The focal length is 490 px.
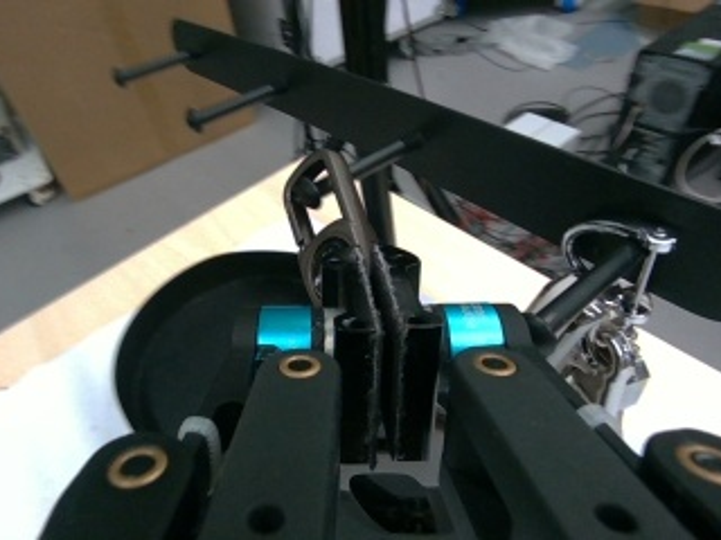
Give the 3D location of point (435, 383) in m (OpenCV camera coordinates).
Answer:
(0.013, 0.020, 0.085)

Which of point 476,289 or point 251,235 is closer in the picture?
point 476,289

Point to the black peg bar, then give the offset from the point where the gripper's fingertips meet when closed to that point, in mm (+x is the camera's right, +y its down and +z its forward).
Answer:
(514, 185), offset (40, -30, 14)

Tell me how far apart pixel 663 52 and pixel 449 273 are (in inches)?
44.67

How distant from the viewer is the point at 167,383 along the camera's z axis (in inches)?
12.12

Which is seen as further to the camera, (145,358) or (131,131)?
(131,131)

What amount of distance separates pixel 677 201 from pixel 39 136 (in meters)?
1.731

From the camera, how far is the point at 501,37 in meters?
2.198

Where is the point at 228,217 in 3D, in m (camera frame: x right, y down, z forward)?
(-0.126, -0.051, 0.457)

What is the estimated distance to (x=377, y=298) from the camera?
9.5cm

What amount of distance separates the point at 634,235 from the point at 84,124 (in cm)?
172.2

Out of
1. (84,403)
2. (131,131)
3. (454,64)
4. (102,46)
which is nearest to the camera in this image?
(84,403)

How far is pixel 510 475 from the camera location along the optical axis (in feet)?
0.189

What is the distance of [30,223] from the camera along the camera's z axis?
152.7 centimetres

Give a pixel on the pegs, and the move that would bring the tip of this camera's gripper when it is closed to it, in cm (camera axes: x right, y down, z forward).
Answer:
(379, 158), offset (0.7, -3.9, 2.4)

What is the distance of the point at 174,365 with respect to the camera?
0.317 meters

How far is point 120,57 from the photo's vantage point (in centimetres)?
144.2

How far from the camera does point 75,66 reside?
54.23 inches

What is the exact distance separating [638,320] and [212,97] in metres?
1.818

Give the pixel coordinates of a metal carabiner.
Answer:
[325, 219]
